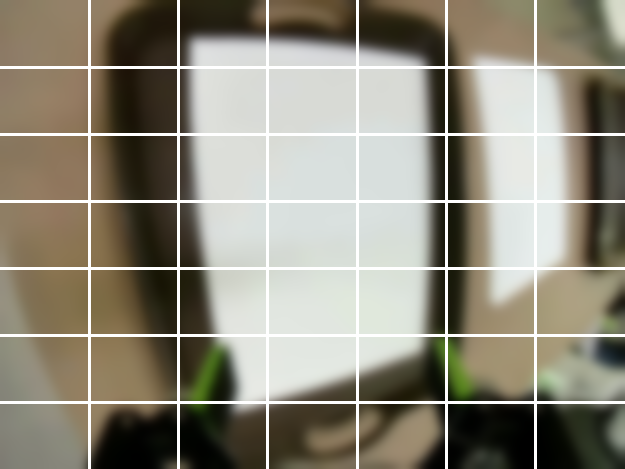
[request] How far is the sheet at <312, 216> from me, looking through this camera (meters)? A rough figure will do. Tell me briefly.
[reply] The scene depth at the sheet at <312, 216> is 0.28 m.
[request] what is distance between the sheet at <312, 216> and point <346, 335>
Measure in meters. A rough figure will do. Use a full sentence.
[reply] Measured in 3D, the distance from the sheet at <312, 216> to point <346, 335> is 0.12 m.
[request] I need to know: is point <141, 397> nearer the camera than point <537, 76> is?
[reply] Yes.
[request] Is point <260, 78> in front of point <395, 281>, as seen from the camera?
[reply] Yes.
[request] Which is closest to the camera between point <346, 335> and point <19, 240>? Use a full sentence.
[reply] Comparing point <346, 335> and point <19, 240>, the smaller distance from the camera belongs to point <19, 240>.
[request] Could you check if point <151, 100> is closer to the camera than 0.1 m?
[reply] No.
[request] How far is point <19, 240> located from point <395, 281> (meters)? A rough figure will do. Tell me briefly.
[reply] distance from point <19, 240> to point <395, 281> is roughly 0.32 m
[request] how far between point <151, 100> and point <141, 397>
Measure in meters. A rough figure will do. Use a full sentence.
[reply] Measured point to point, point <151, 100> and point <141, 397> are 0.23 m apart.
